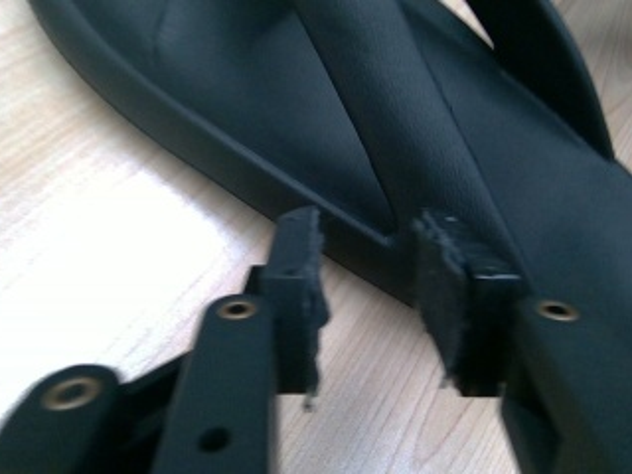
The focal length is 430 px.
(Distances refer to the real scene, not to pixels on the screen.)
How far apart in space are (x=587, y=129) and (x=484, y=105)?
0.133 ft

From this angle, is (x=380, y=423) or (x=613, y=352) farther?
(x=380, y=423)

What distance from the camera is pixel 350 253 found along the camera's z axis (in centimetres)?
12.9

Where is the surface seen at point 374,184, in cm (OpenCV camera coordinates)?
(1.7, -1.5, 12.4)

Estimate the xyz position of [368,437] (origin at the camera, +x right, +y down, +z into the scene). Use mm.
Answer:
(16, 61, 130)

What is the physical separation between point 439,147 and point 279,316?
0.215ft

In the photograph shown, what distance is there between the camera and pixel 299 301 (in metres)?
0.073

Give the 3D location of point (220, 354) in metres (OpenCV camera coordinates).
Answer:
(-0.014, 0.017, 0.063)

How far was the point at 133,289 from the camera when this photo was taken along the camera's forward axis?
0.407 ft

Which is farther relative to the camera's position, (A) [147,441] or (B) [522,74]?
(B) [522,74]

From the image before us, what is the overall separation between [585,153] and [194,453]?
0.545ft

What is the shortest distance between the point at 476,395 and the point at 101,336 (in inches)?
3.83

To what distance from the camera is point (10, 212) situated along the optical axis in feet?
0.398

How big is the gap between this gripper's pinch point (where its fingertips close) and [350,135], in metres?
0.041

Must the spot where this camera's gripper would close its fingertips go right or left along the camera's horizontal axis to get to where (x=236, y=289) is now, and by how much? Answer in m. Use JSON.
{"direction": "left", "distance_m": 0.037}

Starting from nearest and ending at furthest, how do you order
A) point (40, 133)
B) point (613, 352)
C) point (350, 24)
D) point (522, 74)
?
point (613, 352)
point (350, 24)
point (40, 133)
point (522, 74)

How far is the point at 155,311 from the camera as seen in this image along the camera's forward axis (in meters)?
0.124

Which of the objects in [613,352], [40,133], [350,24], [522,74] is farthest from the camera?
[522,74]

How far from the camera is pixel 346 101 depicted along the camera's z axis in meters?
0.115

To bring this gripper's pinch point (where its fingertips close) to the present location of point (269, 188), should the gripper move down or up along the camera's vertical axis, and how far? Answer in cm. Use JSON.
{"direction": "up", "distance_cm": 2.1}

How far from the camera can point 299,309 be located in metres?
0.073

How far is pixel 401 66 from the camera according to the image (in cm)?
11.0

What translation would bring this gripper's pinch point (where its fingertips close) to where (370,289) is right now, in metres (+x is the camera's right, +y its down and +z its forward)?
(0.006, 0.011, 0.032)

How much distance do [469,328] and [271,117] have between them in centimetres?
8.5

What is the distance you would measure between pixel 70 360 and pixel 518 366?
10.9cm

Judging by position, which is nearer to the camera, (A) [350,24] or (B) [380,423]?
(A) [350,24]

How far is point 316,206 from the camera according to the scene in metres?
0.125
